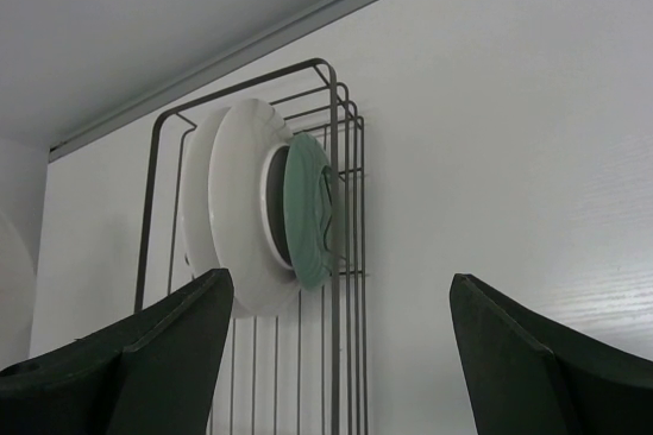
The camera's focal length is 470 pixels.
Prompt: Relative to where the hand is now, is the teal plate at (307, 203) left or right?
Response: left

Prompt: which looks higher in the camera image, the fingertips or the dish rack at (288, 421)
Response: the fingertips

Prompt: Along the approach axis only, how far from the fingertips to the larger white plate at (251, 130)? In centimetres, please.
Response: around 23.3 centimetres

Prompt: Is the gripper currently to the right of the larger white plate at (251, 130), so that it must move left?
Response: yes

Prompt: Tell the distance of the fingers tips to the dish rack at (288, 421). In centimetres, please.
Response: around 40.1 centimetres

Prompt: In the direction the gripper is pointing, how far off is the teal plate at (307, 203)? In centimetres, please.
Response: around 18.8 centimetres

